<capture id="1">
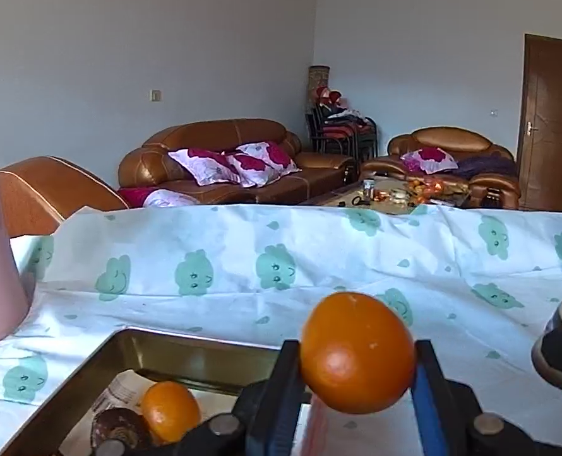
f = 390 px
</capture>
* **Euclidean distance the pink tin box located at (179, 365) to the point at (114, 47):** 278 cm
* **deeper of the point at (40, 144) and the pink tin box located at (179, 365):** the point at (40, 144)
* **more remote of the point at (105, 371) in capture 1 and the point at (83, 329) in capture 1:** the point at (83, 329) in capture 1
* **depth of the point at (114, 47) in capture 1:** 237 cm
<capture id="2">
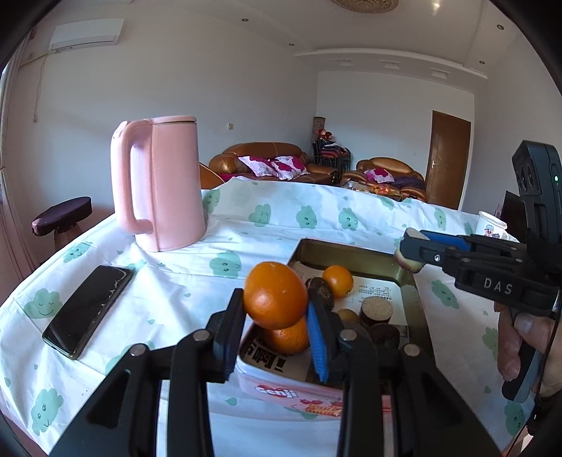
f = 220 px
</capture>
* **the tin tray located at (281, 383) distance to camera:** 11 cm
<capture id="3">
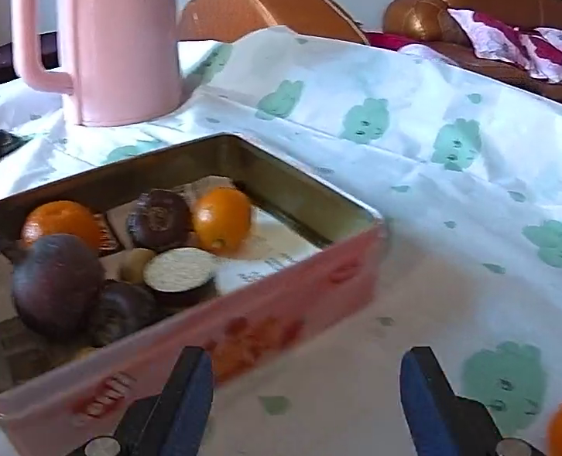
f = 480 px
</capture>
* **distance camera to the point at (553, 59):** 229 cm
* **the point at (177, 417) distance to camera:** 9 cm
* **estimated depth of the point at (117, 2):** 40 cm
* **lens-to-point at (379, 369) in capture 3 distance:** 21 cm
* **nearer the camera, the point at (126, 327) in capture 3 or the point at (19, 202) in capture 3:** the point at (126, 327) in capture 3
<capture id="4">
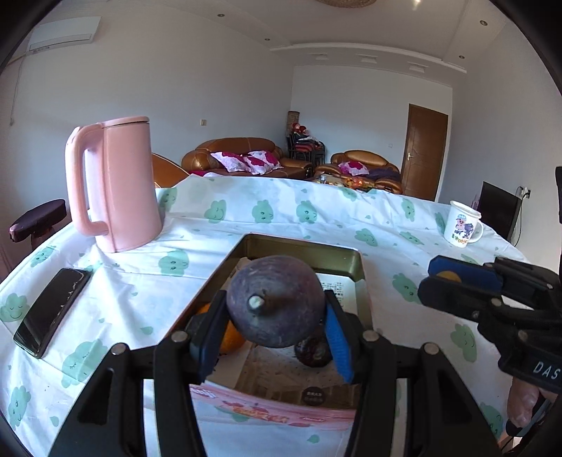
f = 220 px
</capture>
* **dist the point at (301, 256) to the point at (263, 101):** 404 cm
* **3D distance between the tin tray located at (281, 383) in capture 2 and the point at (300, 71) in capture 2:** 478 cm
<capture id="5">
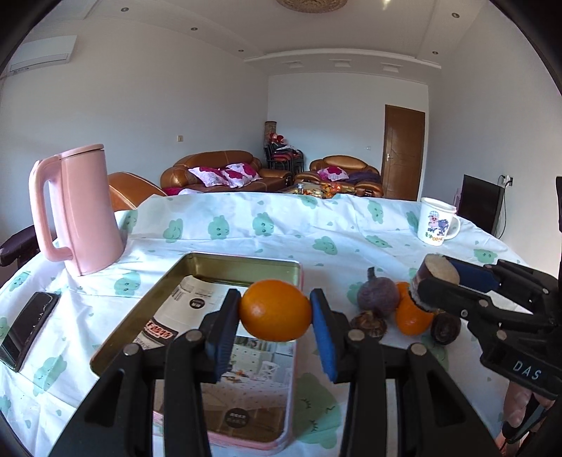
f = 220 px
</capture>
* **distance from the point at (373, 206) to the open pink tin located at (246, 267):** 38 cm
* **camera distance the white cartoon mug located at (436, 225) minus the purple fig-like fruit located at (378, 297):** 19 cm
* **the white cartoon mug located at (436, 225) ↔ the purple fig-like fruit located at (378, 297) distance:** 33 cm
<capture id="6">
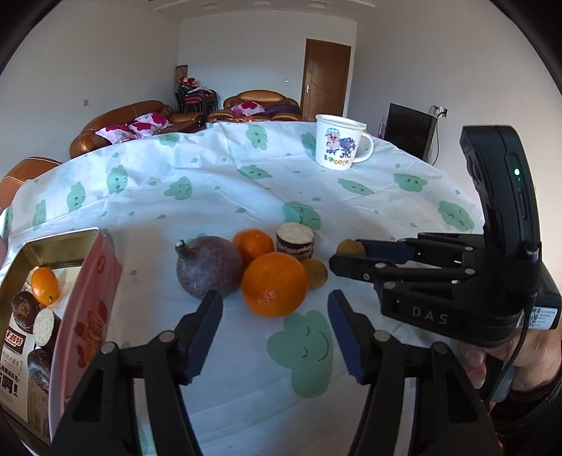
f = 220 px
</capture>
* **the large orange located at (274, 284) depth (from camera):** 13 cm
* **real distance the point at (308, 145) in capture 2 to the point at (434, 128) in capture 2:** 276 cm
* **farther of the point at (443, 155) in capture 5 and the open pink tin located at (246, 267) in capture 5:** the point at (443, 155) in capture 5
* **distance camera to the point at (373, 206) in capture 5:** 49 cm
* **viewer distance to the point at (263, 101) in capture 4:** 336 cm
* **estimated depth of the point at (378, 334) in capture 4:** 7 cm
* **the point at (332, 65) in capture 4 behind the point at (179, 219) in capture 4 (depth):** 298 cm
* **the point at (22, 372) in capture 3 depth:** 19 cm
